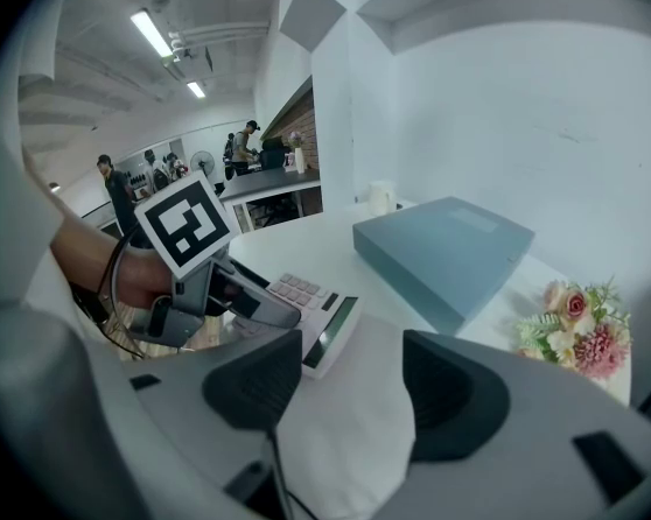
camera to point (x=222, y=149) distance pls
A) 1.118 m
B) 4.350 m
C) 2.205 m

B

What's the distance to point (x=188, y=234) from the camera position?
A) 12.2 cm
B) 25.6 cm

A

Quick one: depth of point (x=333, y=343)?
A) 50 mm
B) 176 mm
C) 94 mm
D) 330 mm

B

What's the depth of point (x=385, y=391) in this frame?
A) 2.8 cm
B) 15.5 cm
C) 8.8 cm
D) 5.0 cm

B

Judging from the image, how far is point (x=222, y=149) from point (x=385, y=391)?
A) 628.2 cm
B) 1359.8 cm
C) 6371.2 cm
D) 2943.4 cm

A

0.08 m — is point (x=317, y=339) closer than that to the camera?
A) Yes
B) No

B

